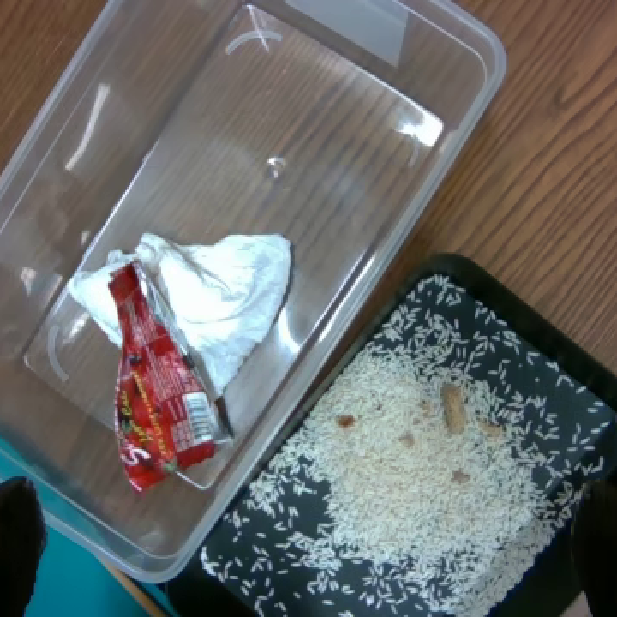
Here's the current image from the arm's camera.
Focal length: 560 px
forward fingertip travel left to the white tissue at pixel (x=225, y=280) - 0.251 meters
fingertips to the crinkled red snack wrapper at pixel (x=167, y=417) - 0.264 meters
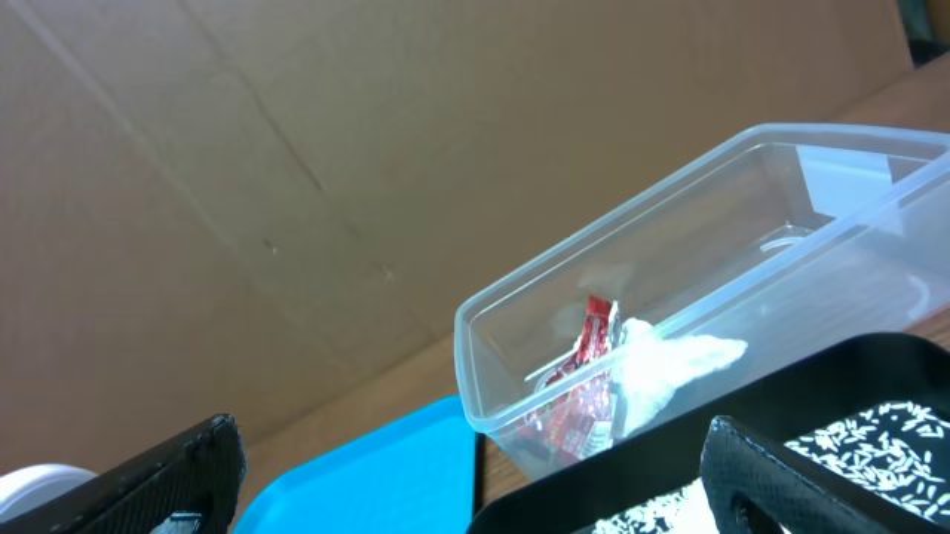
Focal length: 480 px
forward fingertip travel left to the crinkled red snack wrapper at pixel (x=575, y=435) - 0.148 meters
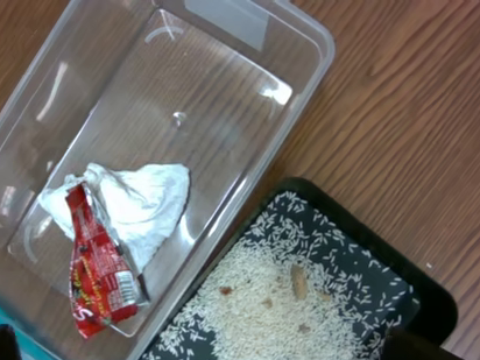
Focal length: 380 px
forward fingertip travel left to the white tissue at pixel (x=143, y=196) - 0.248 meters
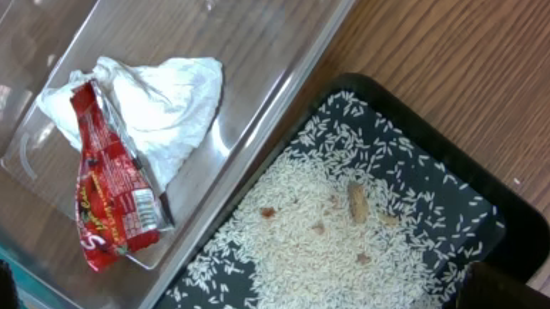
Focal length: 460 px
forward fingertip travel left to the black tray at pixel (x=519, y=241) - 0.191 meters
